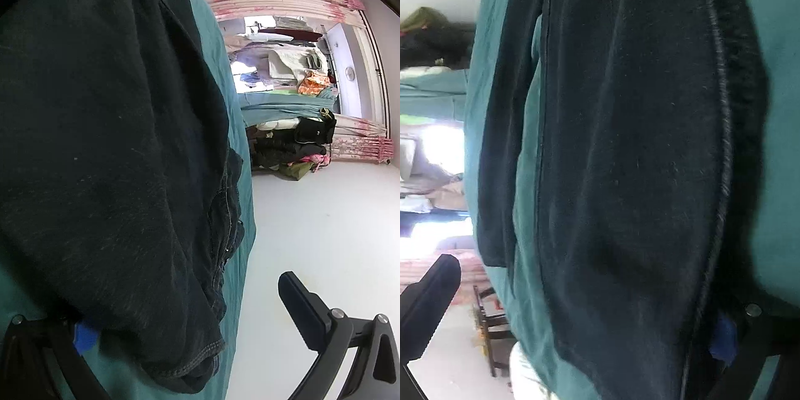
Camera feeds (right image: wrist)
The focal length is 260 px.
how far away is the point at x=407, y=143 from the point at x=409, y=164
(in feet) Digits only.
0.5
Depth difference? the point at x=403, y=269 vs. the point at x=484, y=250. (in feet) Digits only.
3.7
Compute the depth of the point at x=510, y=248 in camera coordinates. (in feet) Digits only.
1.1
The point at x=409, y=164 — depth, in feet? Digits only.
4.5
Please tell me whether the point at x=407, y=128 or the point at x=413, y=275 is farther from the camera.
point at x=413, y=275
What's the depth of the point at x=407, y=143 in this frame, in feet? Digits only.
4.5
